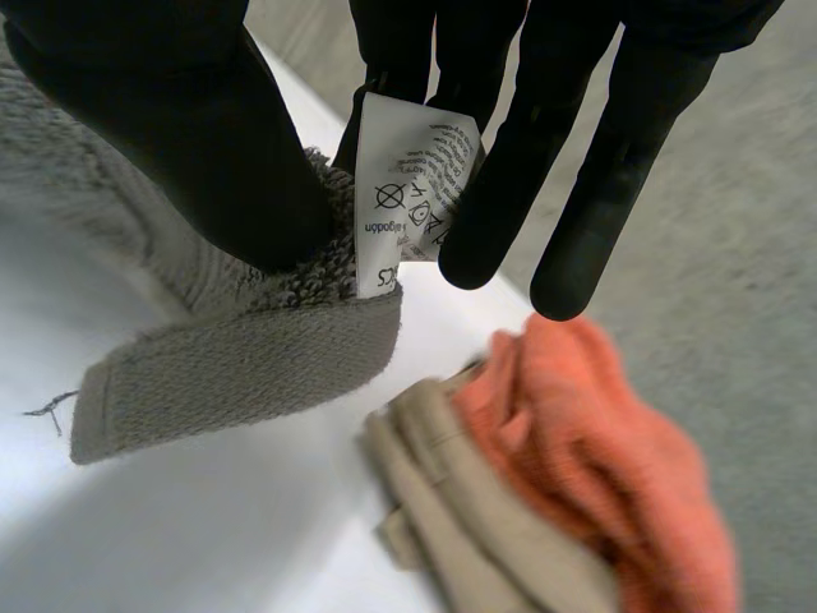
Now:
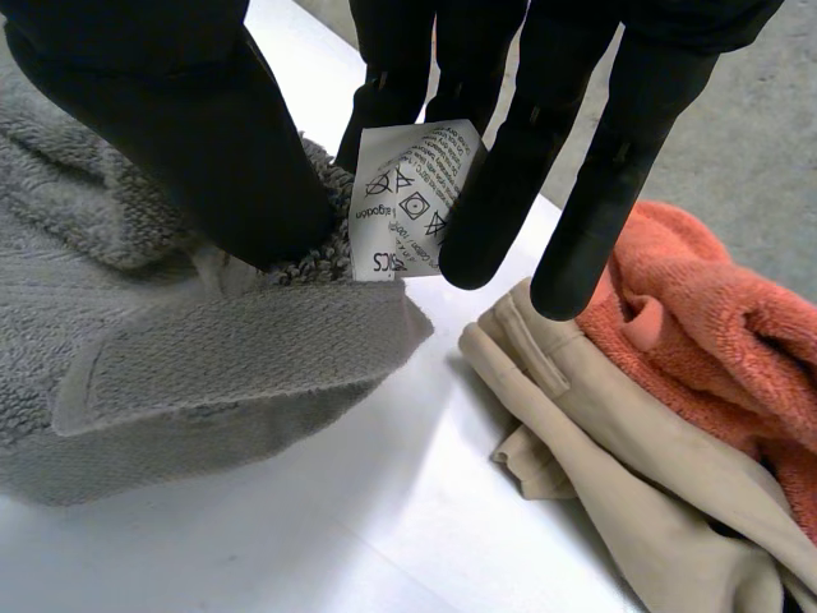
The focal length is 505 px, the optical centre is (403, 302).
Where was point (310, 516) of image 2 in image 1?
[199, 573]
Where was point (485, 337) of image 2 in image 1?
[383, 426]
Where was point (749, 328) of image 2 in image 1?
[581, 452]
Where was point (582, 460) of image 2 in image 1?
[446, 542]
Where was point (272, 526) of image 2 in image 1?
[164, 580]
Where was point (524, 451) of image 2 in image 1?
[402, 527]
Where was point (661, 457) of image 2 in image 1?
[509, 548]
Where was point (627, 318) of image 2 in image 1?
[504, 421]
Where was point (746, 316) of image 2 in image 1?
[577, 441]
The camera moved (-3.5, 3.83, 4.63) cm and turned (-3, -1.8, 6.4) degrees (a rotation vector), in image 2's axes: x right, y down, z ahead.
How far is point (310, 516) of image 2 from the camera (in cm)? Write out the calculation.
Same point in image 1: (199, 573)
Lens distortion: small
Corrected for the turn = (199, 573) rotated by (3, 1.8, -6.4) degrees = (251, 556)
Disparity in x = 251 − 310 = -59 px
Pixels from centre = 251 − 403 = -152 px
Depth = (focal length × move right − pixels from centre × move ahead) ÷ disparity = (505 × (-3.5) − (-152) × 4.63) ÷ (-59) = (-1767.5 − (-703.76)) ÷ (-59) = -1063.74 ÷ (-59) = 18.0 cm
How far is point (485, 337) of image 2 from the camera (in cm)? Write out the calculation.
Same point in image 1: (383, 426)
Lens distortion: small
Corrected for the turn = (383, 426) rotated by (3, 1.8, -6.4) degrees = (411, 399)
Disparity in x = 411 − 485 = -74 px
Pixels from centre = 411 − 403 = 8 px
Depth = (focal length × move right − pixels from centre × move ahead) ÷ disparity = (505 × (-3.5) − 8 × 4.63) ÷ (-74) = (-1767.5 − 37.04) ÷ (-74) = -1804.54 ÷ (-74) = 24.4 cm
